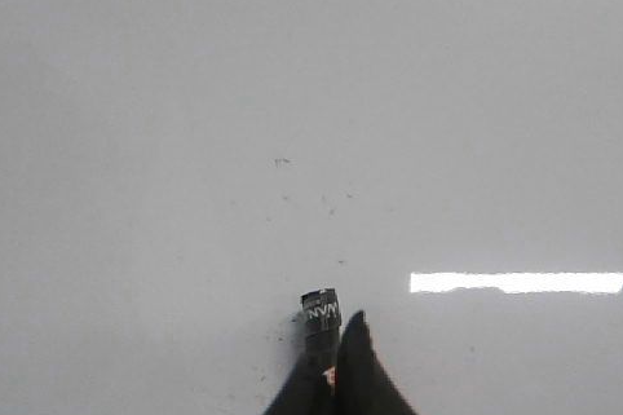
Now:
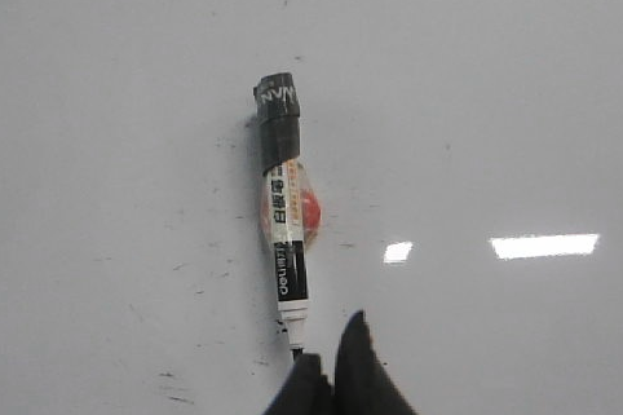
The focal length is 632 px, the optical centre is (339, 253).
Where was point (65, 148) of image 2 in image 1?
[133, 333]
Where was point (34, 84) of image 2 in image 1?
[108, 274]
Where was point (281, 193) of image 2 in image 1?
hidden
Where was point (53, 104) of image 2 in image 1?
[124, 293]
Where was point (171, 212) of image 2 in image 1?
[223, 397]
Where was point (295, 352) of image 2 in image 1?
out of view
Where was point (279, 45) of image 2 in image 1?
[325, 250]
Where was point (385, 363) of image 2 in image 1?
out of view
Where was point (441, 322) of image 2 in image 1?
out of view
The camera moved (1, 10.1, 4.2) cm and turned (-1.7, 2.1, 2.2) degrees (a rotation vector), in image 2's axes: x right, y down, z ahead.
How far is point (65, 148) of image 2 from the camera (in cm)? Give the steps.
In image 1: (133, 333)
Lens distortion: small
Without the rotation = (133, 333) rotated by (1.7, -2.1, -2.2) degrees = (111, 323)
Parallax in y = 323 − 148 = 175 px
Pixels from centre = 323 − 253 = 70 px
Depth = (focal length × move down − pixels from centre × move ahead) / parallax = (632 × 10.1 − 70 × 4.2) / 175 = (6383.2 − 294) / 175 = 6089.2 / 175 = 34.8 cm
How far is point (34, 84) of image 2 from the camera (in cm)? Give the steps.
In image 1: (108, 274)
Lens distortion: small
Without the rotation = (108, 274) rotated by (1.7, -2.1, -2.2) degrees = (82, 265)
Parallax in y = 265 − 84 = 181 px
Pixels from centre = 265 − 253 = 12 px
Depth = (focal length × move down − pixels from centre × move ahead) / parallax = (632 × 10.1 − 12 × 4.2) / 181 = (6383.2 − 50.4) / 181 = 6332.8 / 181 = 35.0 cm
